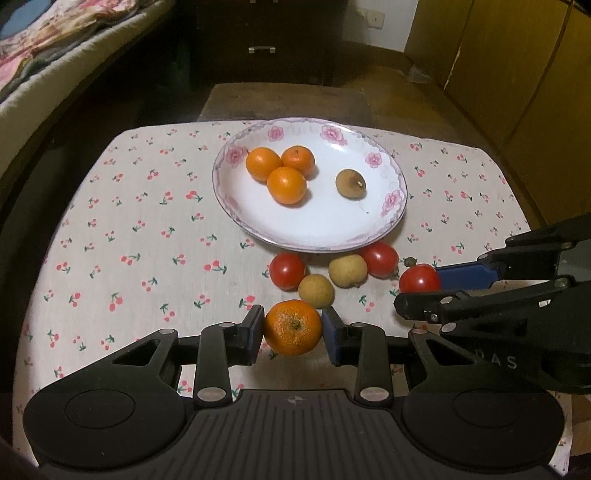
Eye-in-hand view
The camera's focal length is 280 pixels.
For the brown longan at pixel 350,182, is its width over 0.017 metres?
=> yes
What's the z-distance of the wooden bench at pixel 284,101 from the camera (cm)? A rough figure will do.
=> 40 centimetres
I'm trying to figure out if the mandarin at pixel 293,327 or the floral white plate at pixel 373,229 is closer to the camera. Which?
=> the mandarin
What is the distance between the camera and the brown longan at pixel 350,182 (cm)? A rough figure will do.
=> 25 centimetres
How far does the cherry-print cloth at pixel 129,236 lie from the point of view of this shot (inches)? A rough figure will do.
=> 9 inches
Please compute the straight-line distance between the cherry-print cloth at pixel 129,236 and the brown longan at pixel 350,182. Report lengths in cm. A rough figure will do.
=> 22 centimetres
